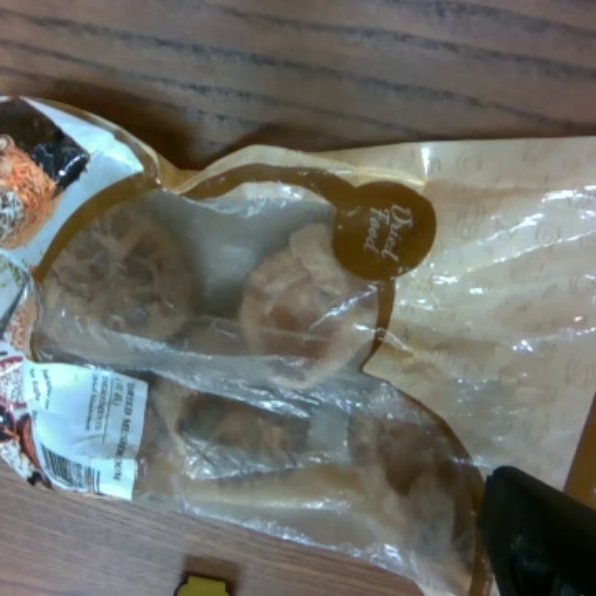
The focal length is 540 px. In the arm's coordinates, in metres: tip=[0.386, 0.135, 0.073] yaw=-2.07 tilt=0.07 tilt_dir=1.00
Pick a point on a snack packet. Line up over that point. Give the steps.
Snack packet: pixel (292, 333)
Going straight down, the gripper lands at: (241, 351)
Offset right in the image ≈ 0.013 m
Offset up in the image ≈ 0.007 m
Image right, in the arm's axes = (cos(yaw), sin(yaw)) = (cos(-2.07), sin(-2.07)) = (-0.479, -0.878)
Image up, in the arm's axes = (-sin(yaw), cos(yaw)) = (0.878, -0.479)
Move = offset right * image right + offset up * image up = 0.013 * (-0.479, -0.878) + 0.007 * (0.878, -0.479) = (0.000, -0.015) m
Goal = tip + move = (0.386, 0.135) + (0.000, -0.015) = (0.386, 0.120) m
Distance to move = sqrt(0.000^2 + (-0.015)^2) = 0.015 m
Lined up already (within 0.02 m)? 0.015 < 0.02, so yes
